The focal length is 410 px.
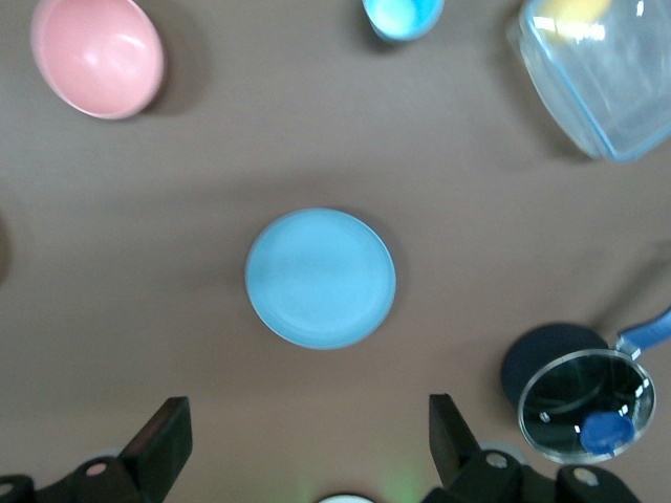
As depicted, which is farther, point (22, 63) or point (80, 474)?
point (22, 63)

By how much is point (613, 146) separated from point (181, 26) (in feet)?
1.702

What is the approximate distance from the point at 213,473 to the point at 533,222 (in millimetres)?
642

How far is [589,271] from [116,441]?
777 millimetres

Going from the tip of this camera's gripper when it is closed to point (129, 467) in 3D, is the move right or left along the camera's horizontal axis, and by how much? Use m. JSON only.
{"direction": "left", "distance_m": 0.047}

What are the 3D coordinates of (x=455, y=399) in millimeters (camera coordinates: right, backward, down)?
(180, -621, 225)

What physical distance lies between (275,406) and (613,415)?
1.513 ft

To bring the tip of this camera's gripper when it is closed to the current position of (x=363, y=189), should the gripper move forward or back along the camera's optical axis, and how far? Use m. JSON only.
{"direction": "forward", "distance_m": 0.370}

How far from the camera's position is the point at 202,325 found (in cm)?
60.0

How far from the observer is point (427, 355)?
600mm

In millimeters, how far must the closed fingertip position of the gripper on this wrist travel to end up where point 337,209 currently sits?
397

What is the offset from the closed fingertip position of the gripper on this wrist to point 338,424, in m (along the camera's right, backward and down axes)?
(0.011, -0.479, 0.213)

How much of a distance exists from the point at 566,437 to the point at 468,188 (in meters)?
0.375

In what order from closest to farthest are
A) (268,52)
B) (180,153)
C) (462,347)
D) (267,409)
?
(268,52), (180,153), (462,347), (267,409)

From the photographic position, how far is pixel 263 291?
570 mm

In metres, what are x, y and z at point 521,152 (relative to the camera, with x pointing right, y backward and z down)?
(0.232, -0.511, -0.128)

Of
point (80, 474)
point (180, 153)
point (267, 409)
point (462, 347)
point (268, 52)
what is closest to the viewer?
point (80, 474)

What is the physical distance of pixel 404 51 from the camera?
48.3cm

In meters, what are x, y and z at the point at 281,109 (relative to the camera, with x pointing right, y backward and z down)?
(-0.071, -0.508, -0.180)

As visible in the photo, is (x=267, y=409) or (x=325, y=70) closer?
(x=325, y=70)

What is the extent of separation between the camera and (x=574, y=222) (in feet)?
1.752

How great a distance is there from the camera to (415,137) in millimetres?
512

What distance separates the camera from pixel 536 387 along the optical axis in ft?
1.830

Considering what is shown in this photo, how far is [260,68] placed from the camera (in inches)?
19.46

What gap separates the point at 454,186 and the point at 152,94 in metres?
0.386

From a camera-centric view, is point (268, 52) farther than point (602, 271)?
No

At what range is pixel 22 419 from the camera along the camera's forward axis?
2.169 feet
